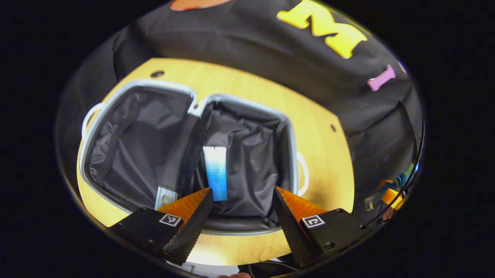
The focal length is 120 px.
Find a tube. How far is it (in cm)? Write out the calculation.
Location: (215, 172)
Edges: (206, 173), (226, 173)
Span in the image = 226 - 206 = 20 px
Actual span ~ 3.8 cm
Depth = focal length * actual span / span in the image = 120 * 3.8 / 20 = 22.8 cm
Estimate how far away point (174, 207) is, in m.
0.08
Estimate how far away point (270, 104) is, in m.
0.40
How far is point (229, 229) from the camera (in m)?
0.16
